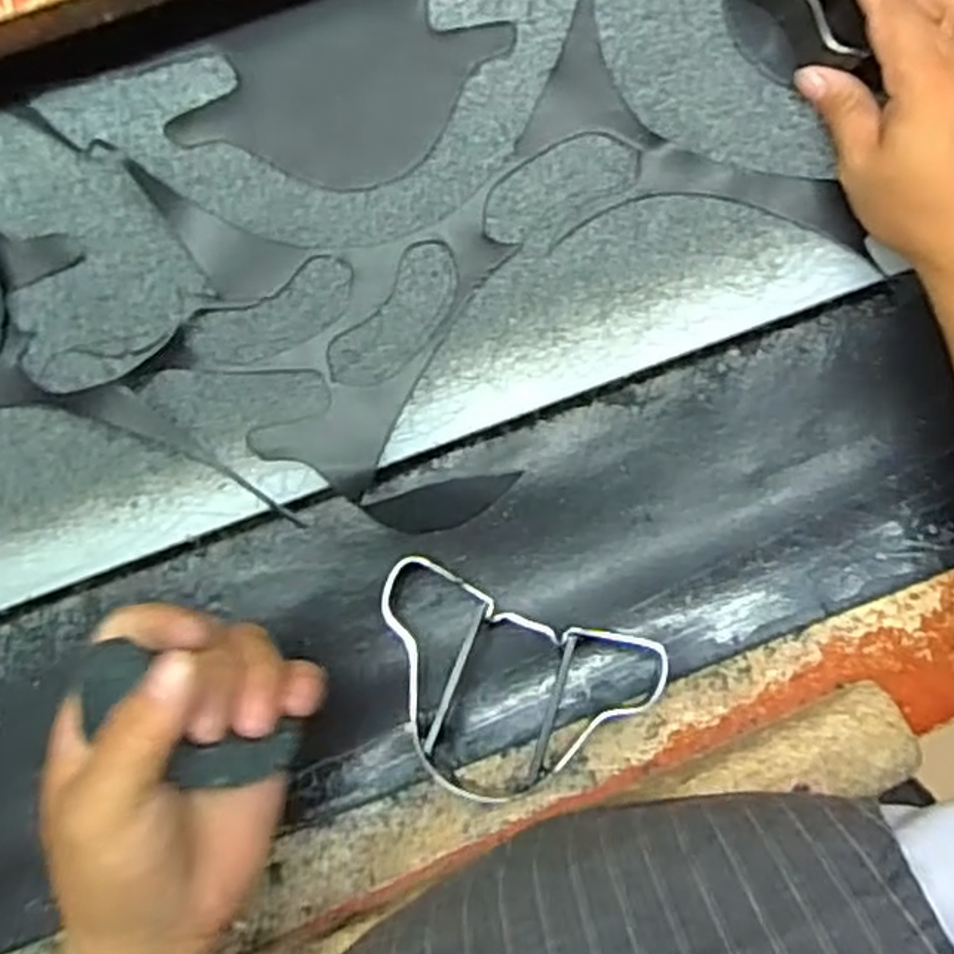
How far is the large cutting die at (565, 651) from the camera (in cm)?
42.7
